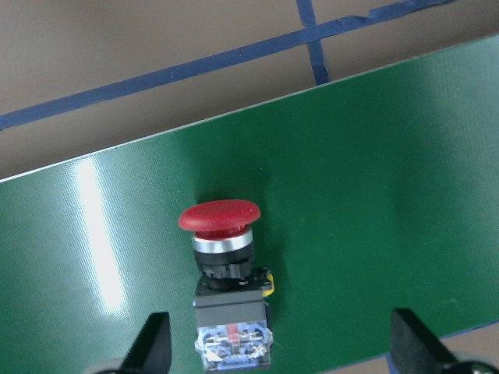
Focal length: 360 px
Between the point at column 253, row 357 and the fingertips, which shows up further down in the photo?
The point at column 253, row 357.
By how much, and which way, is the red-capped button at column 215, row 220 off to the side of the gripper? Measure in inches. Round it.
1 in left.
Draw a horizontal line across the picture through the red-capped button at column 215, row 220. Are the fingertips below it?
Yes.
